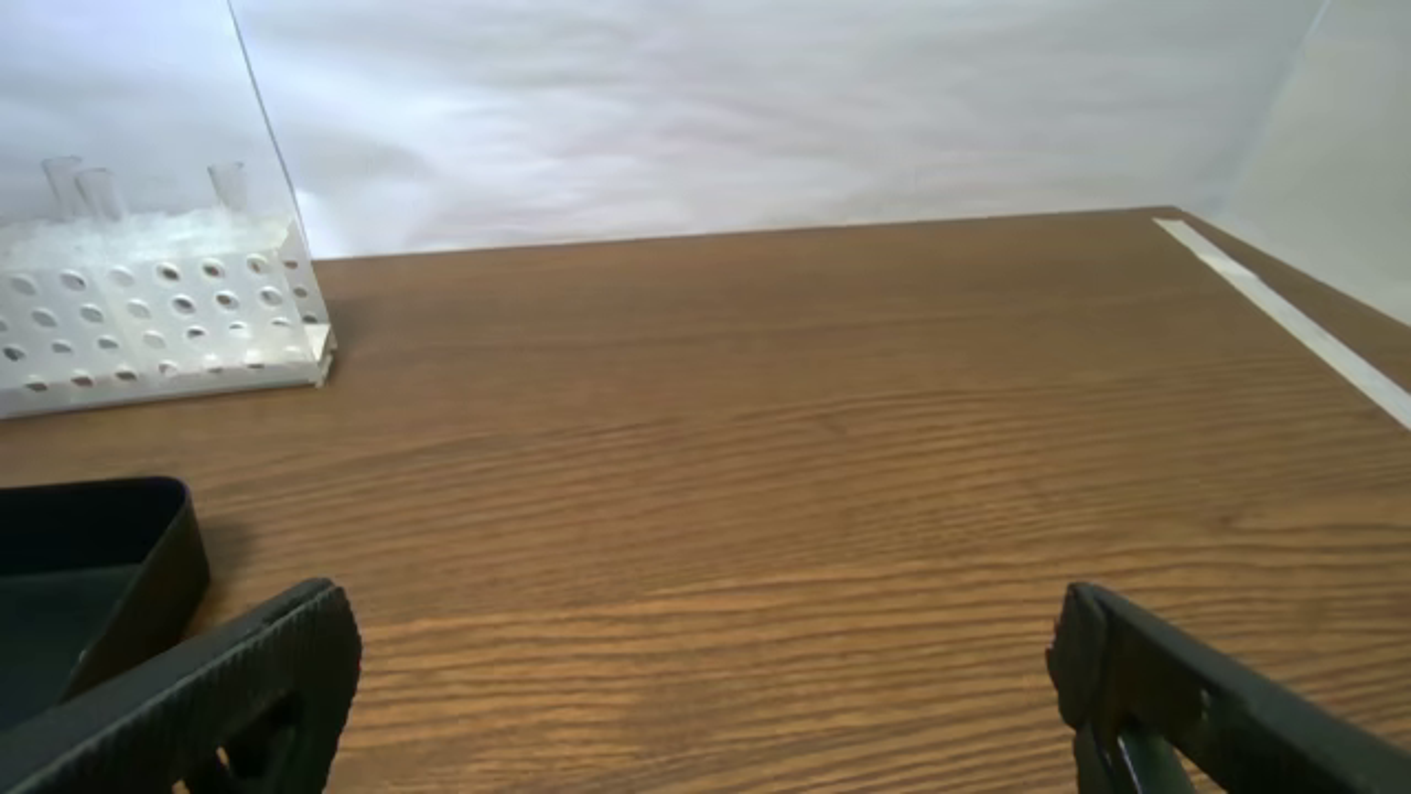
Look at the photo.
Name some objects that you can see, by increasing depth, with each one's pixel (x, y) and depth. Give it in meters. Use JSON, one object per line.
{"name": "black tray", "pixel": [100, 578], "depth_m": 0.304}
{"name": "white test tube rack", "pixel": [102, 303], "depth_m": 0.380}
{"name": "clear test tube", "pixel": [60, 175], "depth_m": 0.515}
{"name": "clear test tube", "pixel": [98, 188], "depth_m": 0.525}
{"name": "clear test tube", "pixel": [228, 179], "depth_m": 0.533}

